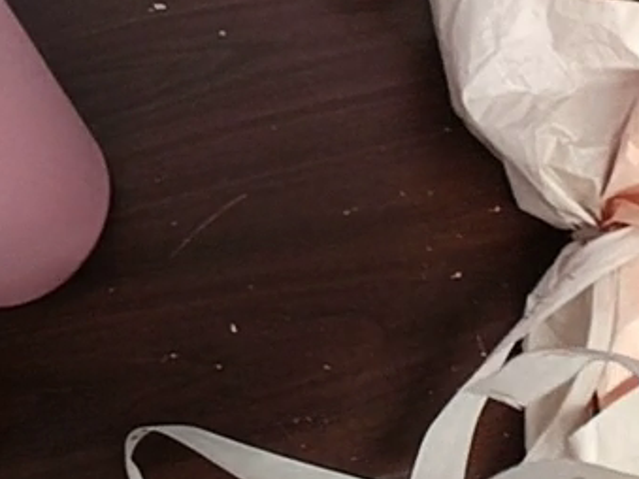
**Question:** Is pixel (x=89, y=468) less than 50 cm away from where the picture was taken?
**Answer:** yes

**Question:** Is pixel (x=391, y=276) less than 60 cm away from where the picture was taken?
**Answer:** yes

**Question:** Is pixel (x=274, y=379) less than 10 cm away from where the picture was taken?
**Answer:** no

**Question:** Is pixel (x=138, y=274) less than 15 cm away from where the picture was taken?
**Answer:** no

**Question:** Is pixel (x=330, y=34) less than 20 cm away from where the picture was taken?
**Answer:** no

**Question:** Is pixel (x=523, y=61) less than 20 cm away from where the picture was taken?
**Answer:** no

